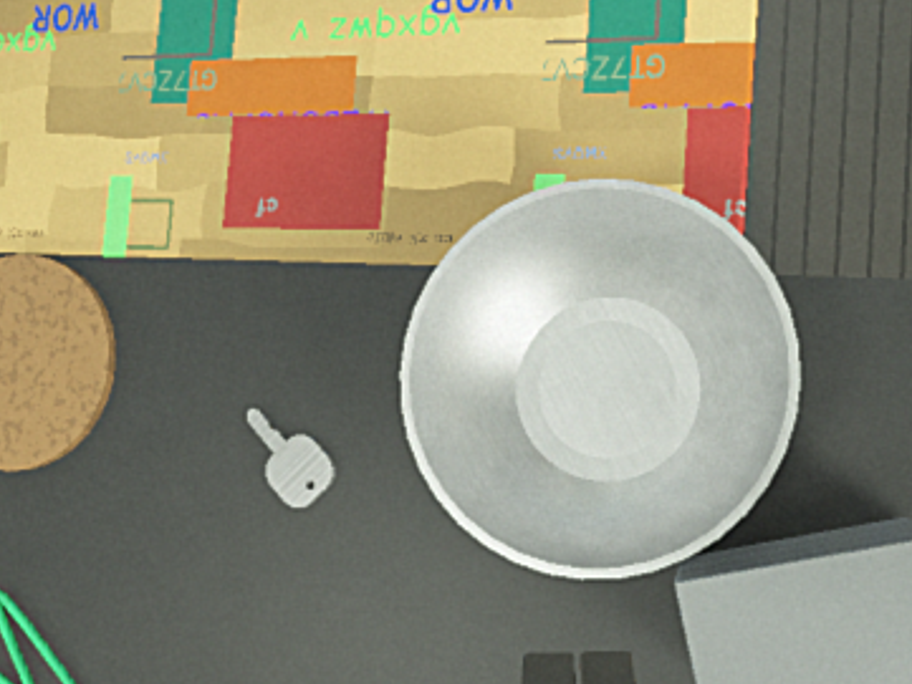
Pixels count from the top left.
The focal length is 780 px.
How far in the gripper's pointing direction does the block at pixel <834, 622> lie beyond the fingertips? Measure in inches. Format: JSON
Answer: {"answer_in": 2.4}
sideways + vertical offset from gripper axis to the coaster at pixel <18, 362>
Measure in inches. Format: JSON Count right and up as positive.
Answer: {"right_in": -9.5, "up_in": 1.1}
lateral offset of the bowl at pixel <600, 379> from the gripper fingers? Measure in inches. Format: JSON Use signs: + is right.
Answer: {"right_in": 0.4}
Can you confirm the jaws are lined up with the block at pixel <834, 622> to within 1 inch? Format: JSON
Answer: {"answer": false}
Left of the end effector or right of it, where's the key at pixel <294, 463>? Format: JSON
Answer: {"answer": "left"}
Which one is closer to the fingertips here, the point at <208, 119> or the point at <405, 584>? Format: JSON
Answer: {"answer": "point at <405, 584>"}
